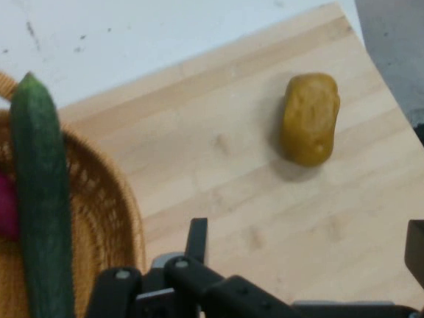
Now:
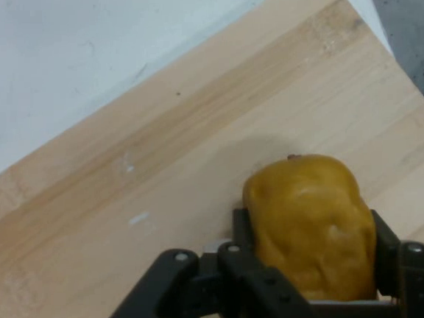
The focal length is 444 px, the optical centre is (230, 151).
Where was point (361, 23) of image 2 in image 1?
[351, 29]
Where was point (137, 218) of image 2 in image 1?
[233, 94]
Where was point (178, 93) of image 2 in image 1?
[260, 45]
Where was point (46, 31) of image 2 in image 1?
[201, 9]
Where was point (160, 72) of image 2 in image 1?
[252, 34]
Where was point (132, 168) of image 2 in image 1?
[234, 73]
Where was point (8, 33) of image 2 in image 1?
[183, 7]
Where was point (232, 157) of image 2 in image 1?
[281, 77]
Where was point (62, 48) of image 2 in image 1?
[207, 18]
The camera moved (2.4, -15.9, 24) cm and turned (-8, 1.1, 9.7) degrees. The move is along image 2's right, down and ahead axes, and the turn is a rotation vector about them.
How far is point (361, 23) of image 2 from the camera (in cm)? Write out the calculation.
Same point in image 1: (351, 29)
Lens distortion: small
Corrected for the turn = (351, 29) rotated by (8, -1.1, -9.7) degrees = (319, -59)
Shift in y = -59 - 23 = -82 px
Pixels from centre = -59 - 151 = -210 px
Depth = (focal length * move down - pixels from centre * move ahead) / shift = (444 * (-15.9) - (-210) * 24) / (-82) = (-7059.6 - (-5040)) / (-82) = -2019.6 / (-82) = 24.6 cm
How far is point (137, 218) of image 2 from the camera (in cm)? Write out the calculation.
Same point in image 1: (233, 94)
Lens distortion: small
Corrected for the turn = (233, 94) rotated by (8, -1.1, -9.7) degrees = (209, 31)
Shift in y = 31 - 218 = -187 px
Pixels from centre = 31 - 151 = -120 px
Depth = (focal length * move down - pixels from centre * move ahead) / shift = (444 * (-15.9) - (-120) * 24) / (-187) = (-7059.6 - (-2880)) / (-187) = -4179.6 / (-187) = 22.4 cm
